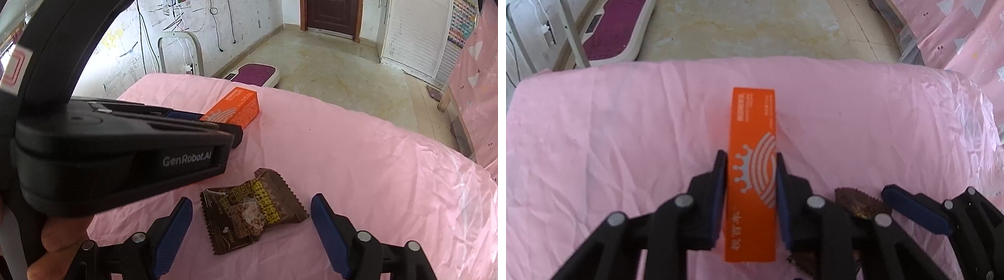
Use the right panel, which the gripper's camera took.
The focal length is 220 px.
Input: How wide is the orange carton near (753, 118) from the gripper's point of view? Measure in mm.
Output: 23 millimetres
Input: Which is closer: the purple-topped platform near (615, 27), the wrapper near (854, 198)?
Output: the wrapper
